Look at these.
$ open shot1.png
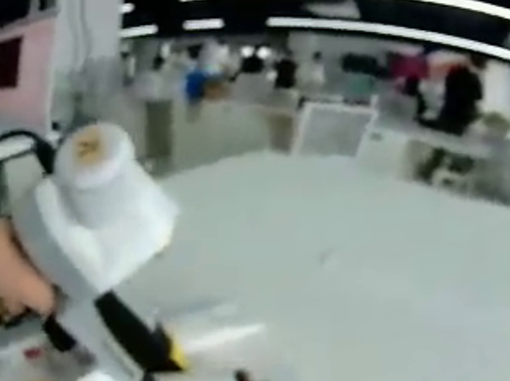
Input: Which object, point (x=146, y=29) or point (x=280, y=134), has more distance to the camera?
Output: Point (x=146, y=29)
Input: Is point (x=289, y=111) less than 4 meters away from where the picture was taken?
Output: Yes
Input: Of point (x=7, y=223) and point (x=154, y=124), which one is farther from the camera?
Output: Point (x=154, y=124)
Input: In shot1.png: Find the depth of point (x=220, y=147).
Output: 2.79 meters
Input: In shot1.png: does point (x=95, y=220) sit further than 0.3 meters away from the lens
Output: No
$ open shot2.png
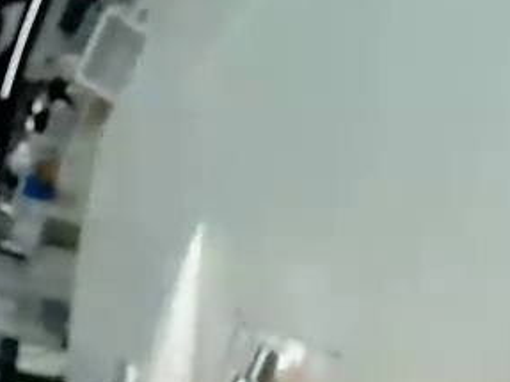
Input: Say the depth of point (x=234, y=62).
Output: 0.31 meters
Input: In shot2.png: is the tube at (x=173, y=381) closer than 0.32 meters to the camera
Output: Yes
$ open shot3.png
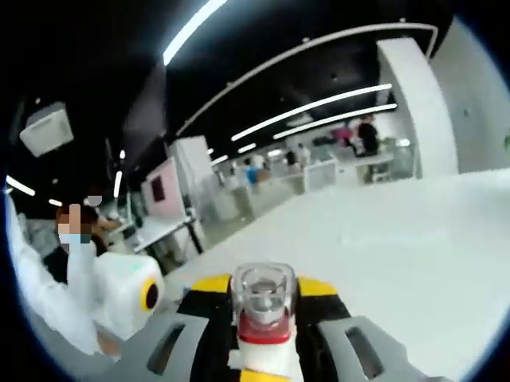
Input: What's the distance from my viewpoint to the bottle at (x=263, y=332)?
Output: 0.08 meters
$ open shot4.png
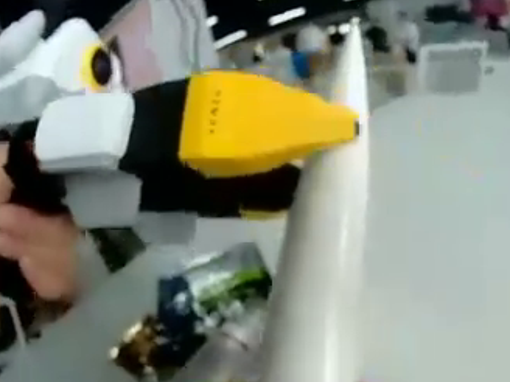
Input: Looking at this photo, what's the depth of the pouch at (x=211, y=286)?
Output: 0.30 meters
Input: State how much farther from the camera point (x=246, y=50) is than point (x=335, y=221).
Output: 3.62 meters
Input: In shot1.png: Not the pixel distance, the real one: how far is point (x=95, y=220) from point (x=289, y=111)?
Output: 2.52 meters
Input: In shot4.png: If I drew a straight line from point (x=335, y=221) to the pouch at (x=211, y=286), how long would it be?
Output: 0.23 meters
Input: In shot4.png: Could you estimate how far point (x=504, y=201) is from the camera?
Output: 0.27 meters
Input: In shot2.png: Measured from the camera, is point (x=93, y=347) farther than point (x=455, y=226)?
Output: Yes
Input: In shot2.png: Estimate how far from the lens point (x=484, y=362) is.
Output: 0.08 meters
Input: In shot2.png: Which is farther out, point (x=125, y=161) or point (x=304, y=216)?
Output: Point (x=125, y=161)
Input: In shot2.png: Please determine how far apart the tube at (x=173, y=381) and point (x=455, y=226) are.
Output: 0.17 meters
